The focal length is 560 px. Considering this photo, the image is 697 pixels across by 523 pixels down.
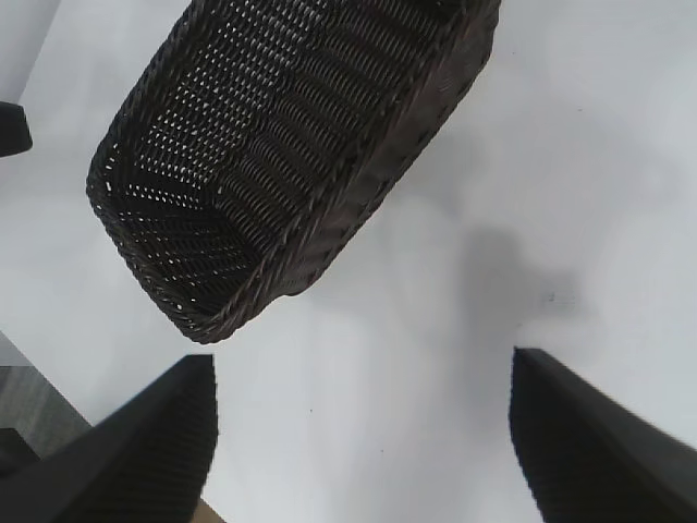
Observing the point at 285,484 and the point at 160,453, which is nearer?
the point at 160,453

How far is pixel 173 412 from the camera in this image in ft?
0.318

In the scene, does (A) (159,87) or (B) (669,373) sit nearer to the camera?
(B) (669,373)

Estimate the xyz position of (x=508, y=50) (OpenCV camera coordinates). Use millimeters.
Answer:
(104, -132, 374)

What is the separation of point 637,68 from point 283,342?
11.33 inches

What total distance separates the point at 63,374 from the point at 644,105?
19.84 inches

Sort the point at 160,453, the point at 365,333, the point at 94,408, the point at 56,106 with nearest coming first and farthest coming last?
the point at 160,453 < the point at 365,333 < the point at 94,408 < the point at 56,106

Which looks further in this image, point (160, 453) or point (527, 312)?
point (527, 312)

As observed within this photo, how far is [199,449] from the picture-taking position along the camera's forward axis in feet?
0.361

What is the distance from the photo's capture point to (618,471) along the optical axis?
3.05 inches

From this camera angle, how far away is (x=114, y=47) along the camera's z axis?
23.58 inches

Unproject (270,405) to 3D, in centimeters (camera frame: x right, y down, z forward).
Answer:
(-5.8, 11.0, 39.6)

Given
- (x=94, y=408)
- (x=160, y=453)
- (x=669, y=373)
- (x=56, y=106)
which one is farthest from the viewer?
(x=56, y=106)

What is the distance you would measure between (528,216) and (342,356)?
0.497 feet

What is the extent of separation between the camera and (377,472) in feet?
1.140

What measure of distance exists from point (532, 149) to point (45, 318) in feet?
1.522

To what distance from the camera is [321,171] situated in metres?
0.402

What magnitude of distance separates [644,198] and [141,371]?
0.391 metres

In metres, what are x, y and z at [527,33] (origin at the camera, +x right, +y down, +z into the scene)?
(0.115, -0.143, 0.371)

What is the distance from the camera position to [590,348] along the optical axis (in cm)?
30.8

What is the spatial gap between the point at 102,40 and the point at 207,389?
23.98 inches

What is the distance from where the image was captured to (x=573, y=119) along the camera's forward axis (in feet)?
1.126

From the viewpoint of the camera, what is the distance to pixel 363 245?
391mm
